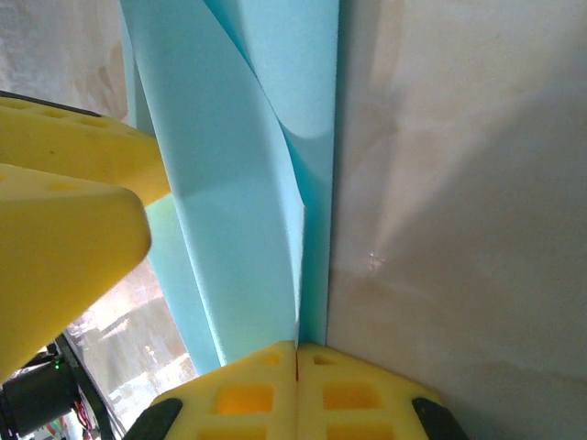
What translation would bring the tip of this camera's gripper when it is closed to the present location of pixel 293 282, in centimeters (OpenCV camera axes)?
(-0.1, -2.1, -0.8)

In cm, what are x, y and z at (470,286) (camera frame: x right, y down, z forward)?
(2.8, 1.0, 5.7)

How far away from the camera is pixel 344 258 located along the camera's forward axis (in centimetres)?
7.5

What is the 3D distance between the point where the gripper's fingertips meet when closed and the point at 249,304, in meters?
0.02

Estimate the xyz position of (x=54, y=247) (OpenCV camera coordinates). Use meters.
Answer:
(-0.040, 0.004, 0.060)

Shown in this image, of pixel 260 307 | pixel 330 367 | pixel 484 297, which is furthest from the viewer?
pixel 260 307

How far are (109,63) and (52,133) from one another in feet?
0.15

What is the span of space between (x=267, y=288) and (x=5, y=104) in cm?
10.1

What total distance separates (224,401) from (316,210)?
4.2 centimetres

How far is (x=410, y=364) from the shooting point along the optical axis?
6.9 centimetres

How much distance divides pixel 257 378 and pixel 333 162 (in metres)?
0.04

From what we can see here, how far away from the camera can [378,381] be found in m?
0.07

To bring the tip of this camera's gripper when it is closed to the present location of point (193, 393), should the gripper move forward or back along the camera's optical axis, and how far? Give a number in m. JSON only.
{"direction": "back", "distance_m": 0.028}

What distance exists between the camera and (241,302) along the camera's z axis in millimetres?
101

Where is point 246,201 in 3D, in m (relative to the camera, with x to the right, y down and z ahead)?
(-0.012, -0.006, 0.088)

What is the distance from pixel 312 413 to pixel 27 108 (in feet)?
0.40

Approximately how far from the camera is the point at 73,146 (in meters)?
0.11

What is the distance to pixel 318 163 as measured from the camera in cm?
7.1

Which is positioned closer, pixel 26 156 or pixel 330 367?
pixel 330 367

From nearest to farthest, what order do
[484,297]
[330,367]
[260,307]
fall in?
[484,297] < [330,367] < [260,307]

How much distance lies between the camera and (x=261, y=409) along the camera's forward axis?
0.07 metres

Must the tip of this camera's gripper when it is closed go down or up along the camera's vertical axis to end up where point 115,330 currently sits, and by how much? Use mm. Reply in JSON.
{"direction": "down", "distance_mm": 36}

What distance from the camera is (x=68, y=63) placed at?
17.2 centimetres

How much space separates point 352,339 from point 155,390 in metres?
0.17

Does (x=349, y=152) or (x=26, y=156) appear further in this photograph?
(x=26, y=156)

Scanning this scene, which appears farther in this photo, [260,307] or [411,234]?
[260,307]

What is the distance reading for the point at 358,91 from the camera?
2.46 inches
